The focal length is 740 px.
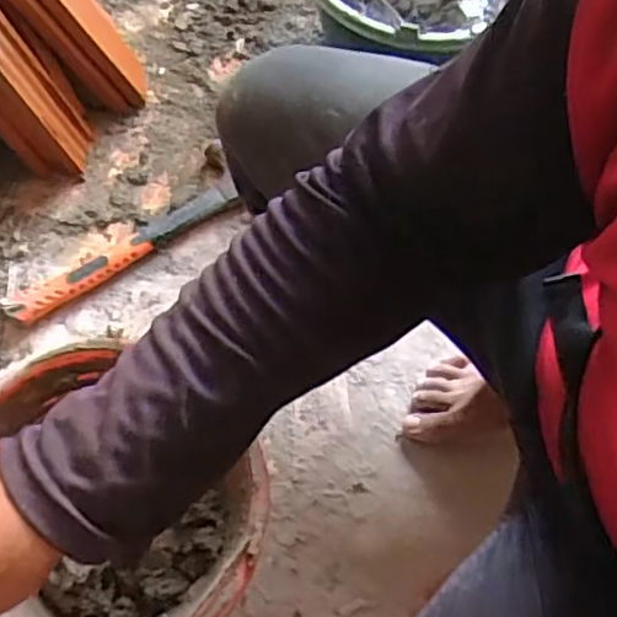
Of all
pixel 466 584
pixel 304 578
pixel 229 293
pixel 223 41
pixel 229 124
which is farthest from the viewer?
pixel 223 41

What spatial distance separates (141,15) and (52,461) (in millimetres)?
773

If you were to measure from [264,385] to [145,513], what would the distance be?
90 mm

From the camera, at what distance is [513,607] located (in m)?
0.43

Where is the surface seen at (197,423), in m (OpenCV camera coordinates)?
(-0.058, 0.059, 0.385)

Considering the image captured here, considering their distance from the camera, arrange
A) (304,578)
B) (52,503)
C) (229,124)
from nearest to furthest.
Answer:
1. (52,503)
2. (229,124)
3. (304,578)

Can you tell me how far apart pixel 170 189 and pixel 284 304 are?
0.50 m

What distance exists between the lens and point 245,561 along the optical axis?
53.1 cm

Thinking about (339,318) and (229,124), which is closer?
(339,318)

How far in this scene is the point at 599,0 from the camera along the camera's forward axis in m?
0.25

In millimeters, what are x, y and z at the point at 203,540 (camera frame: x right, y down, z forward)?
(-87, 187, 615)

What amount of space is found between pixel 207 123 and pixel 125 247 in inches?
8.11

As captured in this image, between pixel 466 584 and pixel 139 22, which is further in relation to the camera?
pixel 139 22

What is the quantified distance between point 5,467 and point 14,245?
0.49m

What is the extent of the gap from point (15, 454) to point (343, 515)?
40.8 cm

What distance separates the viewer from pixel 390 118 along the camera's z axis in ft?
1.23

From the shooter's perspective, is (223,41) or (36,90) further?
(223,41)

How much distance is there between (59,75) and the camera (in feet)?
2.63

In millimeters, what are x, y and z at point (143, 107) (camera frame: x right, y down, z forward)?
(-207, -252, 893)

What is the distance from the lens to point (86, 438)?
0.36m

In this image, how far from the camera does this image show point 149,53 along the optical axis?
934 millimetres

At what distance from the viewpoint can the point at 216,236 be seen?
0.82 m

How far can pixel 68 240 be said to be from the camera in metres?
0.80
